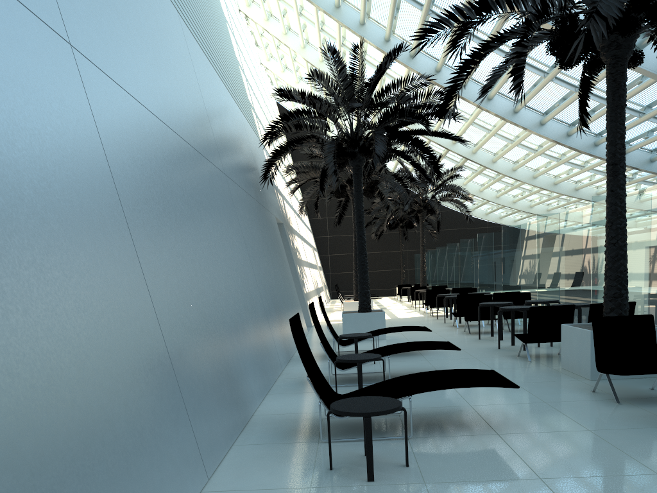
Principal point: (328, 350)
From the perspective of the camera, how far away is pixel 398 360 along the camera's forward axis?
977cm

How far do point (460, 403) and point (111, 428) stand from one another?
14.1 feet

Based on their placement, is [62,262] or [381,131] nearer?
[62,262]

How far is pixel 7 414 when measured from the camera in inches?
87.0

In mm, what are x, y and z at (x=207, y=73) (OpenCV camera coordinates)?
(-2150, -4925, 9946)

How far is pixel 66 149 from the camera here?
3391 mm

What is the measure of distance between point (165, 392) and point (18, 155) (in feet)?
5.70

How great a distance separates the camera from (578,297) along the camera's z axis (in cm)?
1167

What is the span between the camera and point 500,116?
18404mm

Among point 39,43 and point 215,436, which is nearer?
point 39,43

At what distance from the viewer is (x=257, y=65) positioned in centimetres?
2635

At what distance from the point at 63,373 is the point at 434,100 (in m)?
11.3

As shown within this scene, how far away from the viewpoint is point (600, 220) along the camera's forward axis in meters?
9.70

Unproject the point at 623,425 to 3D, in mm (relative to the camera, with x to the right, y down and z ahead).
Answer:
(2731, 691, 5182)

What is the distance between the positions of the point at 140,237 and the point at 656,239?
25.9ft

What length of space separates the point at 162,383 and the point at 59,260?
121cm

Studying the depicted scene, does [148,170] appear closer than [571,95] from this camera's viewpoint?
Yes

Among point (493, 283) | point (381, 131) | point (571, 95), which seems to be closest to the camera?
point (381, 131)

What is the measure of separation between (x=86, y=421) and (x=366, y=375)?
594cm

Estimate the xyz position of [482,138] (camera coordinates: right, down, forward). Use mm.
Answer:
(6345, -8726, 23001)

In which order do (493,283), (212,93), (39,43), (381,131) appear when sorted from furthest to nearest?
(493,283) > (381,131) > (212,93) > (39,43)

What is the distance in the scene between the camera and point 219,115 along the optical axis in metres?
9.94

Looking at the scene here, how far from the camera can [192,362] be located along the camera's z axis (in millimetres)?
4695
